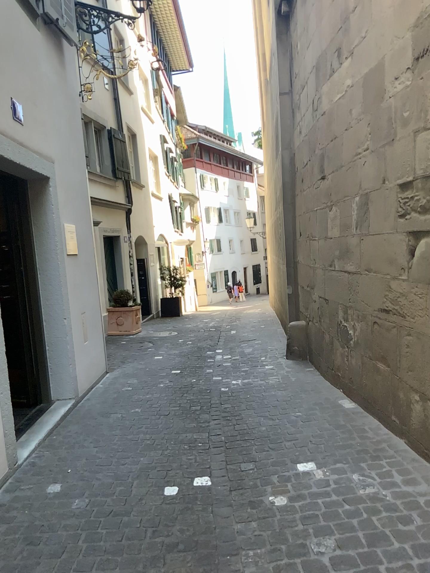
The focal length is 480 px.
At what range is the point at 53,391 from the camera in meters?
4.42

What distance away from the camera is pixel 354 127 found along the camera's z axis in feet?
12.0

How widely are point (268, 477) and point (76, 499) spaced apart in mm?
1098

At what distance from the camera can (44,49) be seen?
4398mm

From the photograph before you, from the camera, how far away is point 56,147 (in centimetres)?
443

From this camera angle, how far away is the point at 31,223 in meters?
4.32

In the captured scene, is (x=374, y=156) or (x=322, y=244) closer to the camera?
(x=374, y=156)

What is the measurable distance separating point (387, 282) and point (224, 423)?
1.66 meters

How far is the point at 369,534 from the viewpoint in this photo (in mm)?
2150

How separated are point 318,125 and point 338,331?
2003mm

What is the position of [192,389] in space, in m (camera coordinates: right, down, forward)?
(-0.23, 1.04, 4.76)

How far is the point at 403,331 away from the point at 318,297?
1.96 metres

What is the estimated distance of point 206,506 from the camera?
2535mm

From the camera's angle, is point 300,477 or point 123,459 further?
point 123,459

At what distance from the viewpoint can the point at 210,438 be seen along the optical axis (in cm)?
347

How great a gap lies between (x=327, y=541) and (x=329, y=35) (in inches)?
157

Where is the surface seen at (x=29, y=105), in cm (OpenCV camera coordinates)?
(-151, -146, 387)

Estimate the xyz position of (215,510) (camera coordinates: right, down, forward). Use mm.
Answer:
(-5, 1175, 2488)

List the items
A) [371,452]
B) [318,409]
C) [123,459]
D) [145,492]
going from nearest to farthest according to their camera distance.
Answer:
[145,492]
[371,452]
[123,459]
[318,409]

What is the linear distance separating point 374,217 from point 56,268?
109 inches

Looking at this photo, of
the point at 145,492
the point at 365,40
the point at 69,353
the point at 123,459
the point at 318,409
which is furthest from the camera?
the point at 69,353

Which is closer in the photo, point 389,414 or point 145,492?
point 145,492

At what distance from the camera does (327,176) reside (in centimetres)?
441
